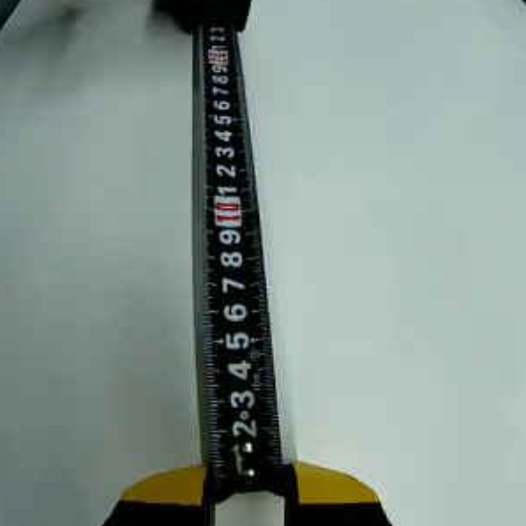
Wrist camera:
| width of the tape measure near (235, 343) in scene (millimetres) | 22 |
